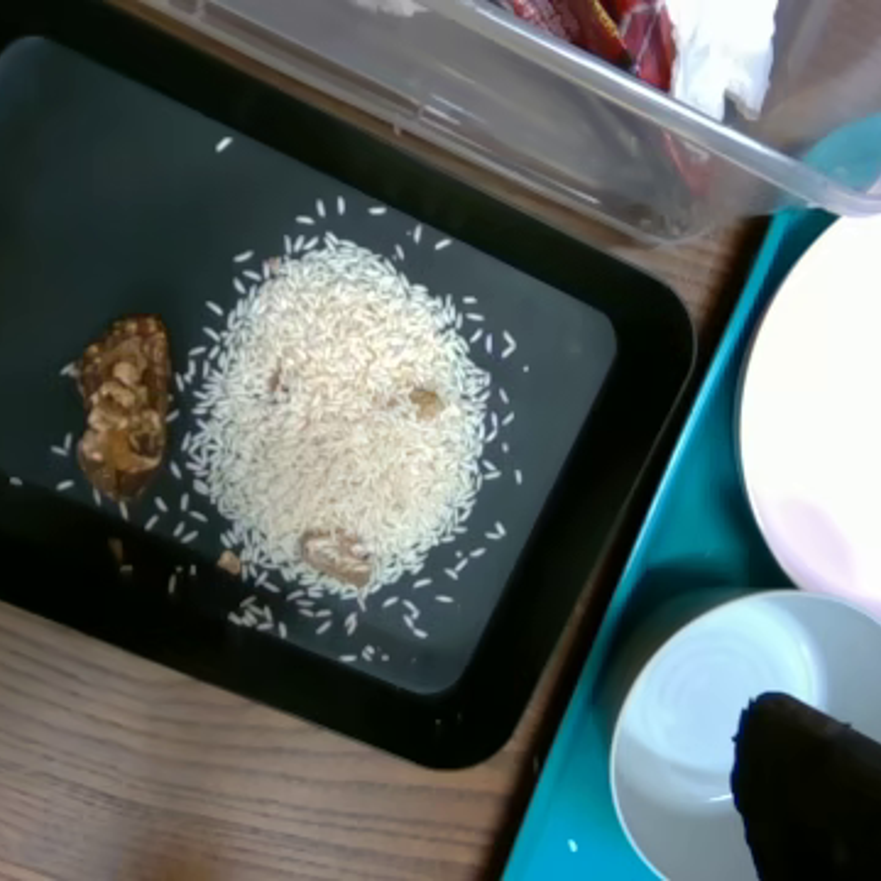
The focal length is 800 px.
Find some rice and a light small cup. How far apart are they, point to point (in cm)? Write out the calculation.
Rice: pixel (338, 341), depth ≈ 29.0 cm
Light small cup: pixel (730, 647), depth ≈ 31.6 cm
Difference in the image plane ≈ 19.6 cm
Depth difference = 31.6 - 29.0 = 2.6 cm
Straight-line distance = sqrt(difference in the image plane^2 + depth difference^2) = sqrt(19.6^2 + 2.6^2) = 19.8 cm
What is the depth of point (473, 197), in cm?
28.4
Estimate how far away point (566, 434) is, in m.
0.307
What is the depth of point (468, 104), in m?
0.277
